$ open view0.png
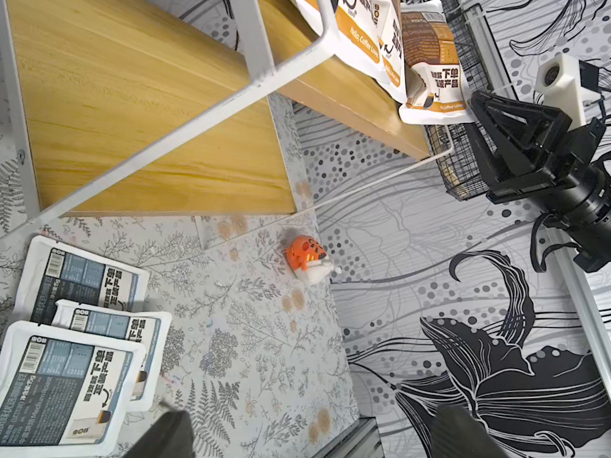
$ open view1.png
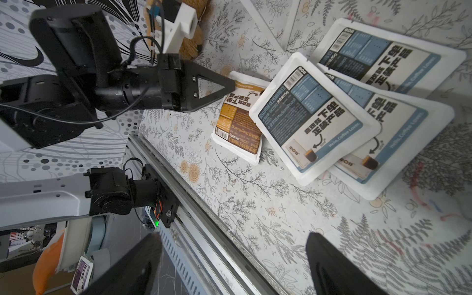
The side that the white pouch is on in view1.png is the right.
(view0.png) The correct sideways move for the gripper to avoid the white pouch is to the right.
